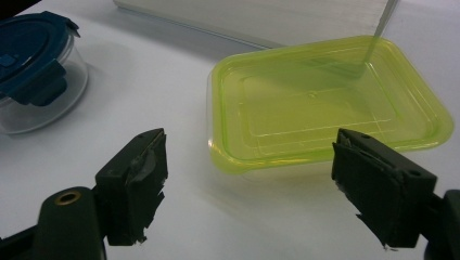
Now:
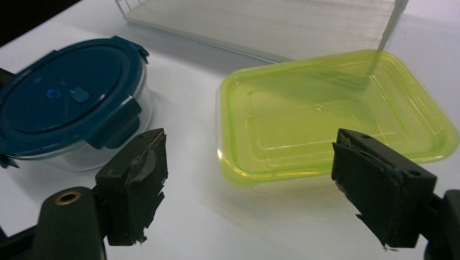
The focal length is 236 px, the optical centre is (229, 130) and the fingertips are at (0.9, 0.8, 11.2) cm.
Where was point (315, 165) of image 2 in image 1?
[307, 152]
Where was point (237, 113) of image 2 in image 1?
[228, 100]
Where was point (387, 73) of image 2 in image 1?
[384, 60]
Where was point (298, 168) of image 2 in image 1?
[291, 155]
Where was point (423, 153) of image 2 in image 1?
[417, 140]
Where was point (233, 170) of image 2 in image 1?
[224, 158]
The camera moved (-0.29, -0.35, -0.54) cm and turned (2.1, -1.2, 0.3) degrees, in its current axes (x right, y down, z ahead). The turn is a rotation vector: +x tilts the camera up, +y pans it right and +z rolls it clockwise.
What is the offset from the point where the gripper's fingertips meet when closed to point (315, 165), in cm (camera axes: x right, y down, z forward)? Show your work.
Match in image 1: (307, 152)
Lens distortion: small
With the camera's turn undone = (307, 152) rotated by (-2.1, 1.2, -0.3) degrees = (313, 161)
Disparity in y = 161 - 165 = -4 px, too small to triangulate
Depth by eye ≈ 15.0 cm
Right of the camera = (x - centre x) × depth / focal length = (315 - 229) × 15.0 / 236 = 5.5 cm
Down from the camera = (y - centre y) × depth / focal length = (165 - 130) × 15.0 / 236 = 2.2 cm
Offset = (right, down, depth) - fingertips = (5.5, 2.2, 15.0) - (0.9, 0.8, 11.2) = (4.6, 1.4, 3.8) cm
Would the fingertips close on that exact spot? no
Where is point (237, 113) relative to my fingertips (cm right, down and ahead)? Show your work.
Match in image 1: (228, 100)
Lens distortion: small
With the camera's turn undone = (228, 100) rotated by (-2.1, 1.2, -0.3) degrees = (233, 109)
Disparity in x = 233 - 237 = -4 px, too small to triangulate
Depth by eye ≈ 19.3 cm
Right of the camera = (x - centre x) × depth / focal length = (237 - 229) × 19.3 / 236 = 0.7 cm
Down from the camera = (y - centre y) × depth / focal length = (113 - 130) × 19.3 / 236 = -1.4 cm
Offset = (right, down, depth) - fingertips = (0.7, -1.4, 19.3) - (0.9, 0.8, 11.2) = (-0.2, -2.2, 8.1) cm
Would the fingertips close on that exact spot? no
